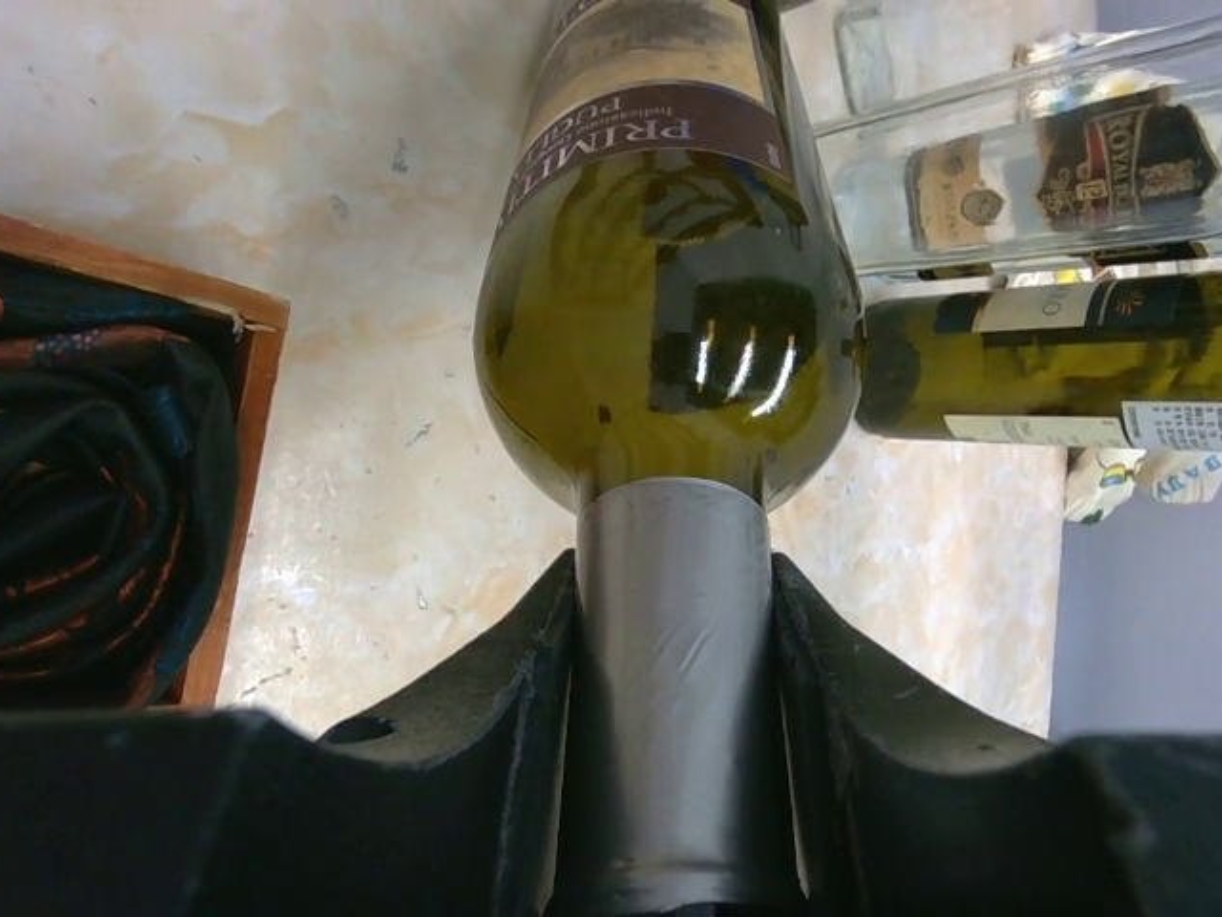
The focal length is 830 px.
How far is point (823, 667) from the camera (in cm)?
9.4
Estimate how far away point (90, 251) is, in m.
0.149
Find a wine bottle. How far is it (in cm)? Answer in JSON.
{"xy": [669, 329], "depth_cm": 12.4}
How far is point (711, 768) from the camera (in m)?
0.099
